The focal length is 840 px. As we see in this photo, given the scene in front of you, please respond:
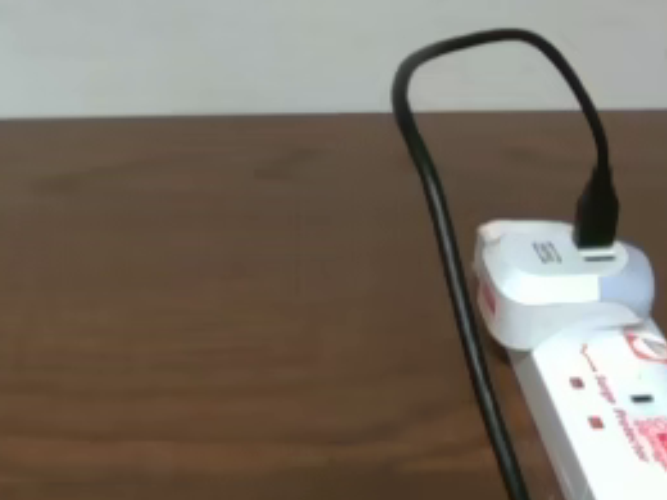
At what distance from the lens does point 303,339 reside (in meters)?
0.386

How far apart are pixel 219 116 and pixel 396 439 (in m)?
0.348

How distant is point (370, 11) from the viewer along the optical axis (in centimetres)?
58.3

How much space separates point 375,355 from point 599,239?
0.111 m

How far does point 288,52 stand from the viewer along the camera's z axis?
0.595m

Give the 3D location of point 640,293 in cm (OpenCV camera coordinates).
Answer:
(13.2, 1.9, 36.0)

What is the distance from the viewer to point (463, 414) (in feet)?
1.127

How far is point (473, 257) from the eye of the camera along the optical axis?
0.440 meters

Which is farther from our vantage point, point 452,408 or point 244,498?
point 452,408

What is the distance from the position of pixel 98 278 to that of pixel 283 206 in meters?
0.118

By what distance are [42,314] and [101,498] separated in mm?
127

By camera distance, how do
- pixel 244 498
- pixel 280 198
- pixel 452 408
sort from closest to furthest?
pixel 244 498, pixel 452 408, pixel 280 198

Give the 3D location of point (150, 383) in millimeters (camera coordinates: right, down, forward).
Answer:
(-79, 58, 360)

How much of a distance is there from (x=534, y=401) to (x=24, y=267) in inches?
10.62

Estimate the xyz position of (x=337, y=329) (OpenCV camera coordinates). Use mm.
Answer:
(2, 37, 391)

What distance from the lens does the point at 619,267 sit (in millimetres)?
363

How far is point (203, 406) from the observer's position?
1.140ft

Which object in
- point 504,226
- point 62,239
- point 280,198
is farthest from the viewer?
point 280,198

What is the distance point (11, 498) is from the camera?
30.6 centimetres

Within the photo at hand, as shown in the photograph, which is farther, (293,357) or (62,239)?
(62,239)

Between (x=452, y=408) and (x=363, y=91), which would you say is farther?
(x=363, y=91)

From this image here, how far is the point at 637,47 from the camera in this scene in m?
0.608

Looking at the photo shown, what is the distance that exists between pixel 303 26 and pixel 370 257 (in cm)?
21.8
